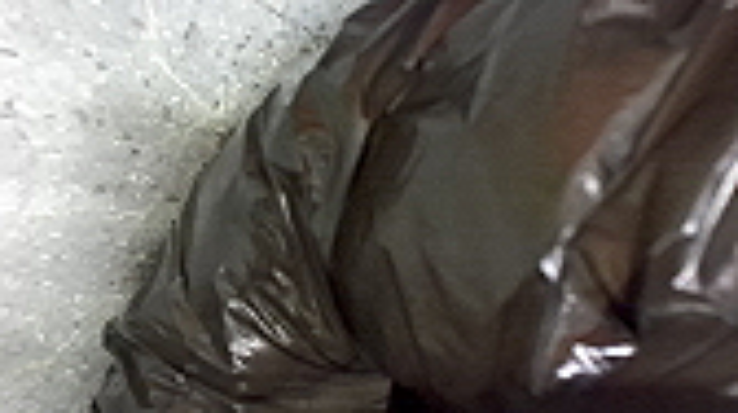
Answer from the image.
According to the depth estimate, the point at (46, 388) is 24 cm from the camera.
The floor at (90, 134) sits 19 cm from the camera.
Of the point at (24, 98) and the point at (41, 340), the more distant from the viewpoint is the point at (41, 340).
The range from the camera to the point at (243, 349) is 14 cm.
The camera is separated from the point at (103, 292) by 23 cm.
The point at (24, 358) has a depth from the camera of 23 cm.
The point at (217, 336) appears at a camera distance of 14 cm.
